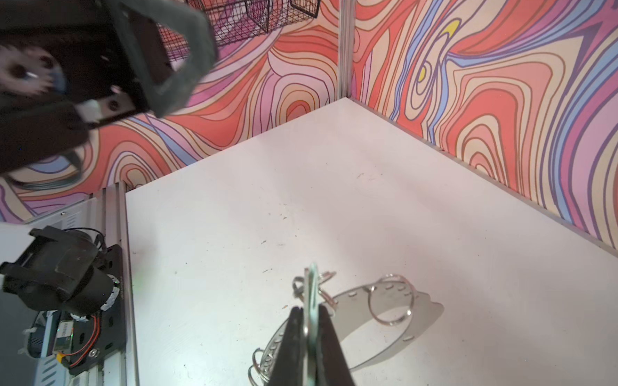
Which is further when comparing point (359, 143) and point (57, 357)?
point (359, 143)

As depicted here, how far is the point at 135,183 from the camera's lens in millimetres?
630

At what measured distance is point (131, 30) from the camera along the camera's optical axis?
11.0 centimetres

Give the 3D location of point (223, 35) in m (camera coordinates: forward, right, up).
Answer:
(0.532, -0.200, 0.346)

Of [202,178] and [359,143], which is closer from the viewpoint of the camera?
[202,178]

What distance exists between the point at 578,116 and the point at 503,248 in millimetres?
238

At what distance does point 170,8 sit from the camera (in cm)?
8.7

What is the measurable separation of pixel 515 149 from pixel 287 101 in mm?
592

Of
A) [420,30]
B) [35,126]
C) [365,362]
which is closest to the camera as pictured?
[35,126]

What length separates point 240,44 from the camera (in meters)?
0.584

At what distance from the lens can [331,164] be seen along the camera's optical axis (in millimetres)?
587

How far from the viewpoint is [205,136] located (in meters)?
0.667

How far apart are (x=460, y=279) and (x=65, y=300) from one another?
0.585 meters

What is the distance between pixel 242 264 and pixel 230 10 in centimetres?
51.9

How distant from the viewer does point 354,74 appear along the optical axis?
0.776m

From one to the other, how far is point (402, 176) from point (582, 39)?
32.7 cm

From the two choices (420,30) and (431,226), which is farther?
(420,30)

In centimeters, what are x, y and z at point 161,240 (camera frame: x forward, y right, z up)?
(47.5, -30.4, -9.1)

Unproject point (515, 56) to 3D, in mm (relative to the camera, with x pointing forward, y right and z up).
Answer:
(428, 377, 233)

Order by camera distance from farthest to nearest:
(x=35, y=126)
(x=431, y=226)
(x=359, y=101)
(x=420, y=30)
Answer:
1. (x=359, y=101)
2. (x=420, y=30)
3. (x=431, y=226)
4. (x=35, y=126)

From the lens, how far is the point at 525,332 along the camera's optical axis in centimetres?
33.5

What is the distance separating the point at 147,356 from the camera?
0.344 metres

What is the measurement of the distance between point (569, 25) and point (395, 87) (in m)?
0.341
